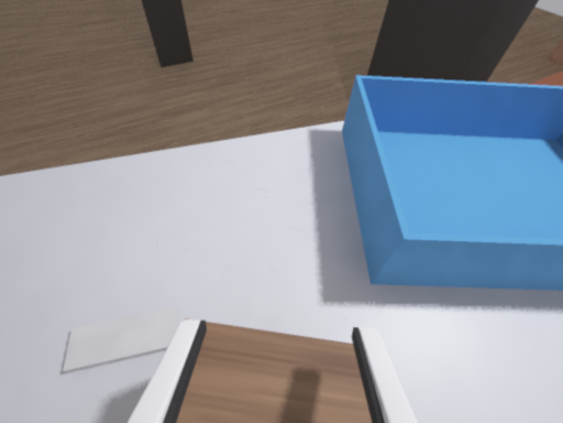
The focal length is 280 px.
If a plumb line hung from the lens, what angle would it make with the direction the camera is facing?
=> 37°
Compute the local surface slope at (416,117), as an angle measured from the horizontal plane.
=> 90°
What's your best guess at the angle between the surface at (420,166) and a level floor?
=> 0°
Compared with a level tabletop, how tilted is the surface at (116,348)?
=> 0°
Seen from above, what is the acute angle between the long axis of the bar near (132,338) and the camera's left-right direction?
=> 13°
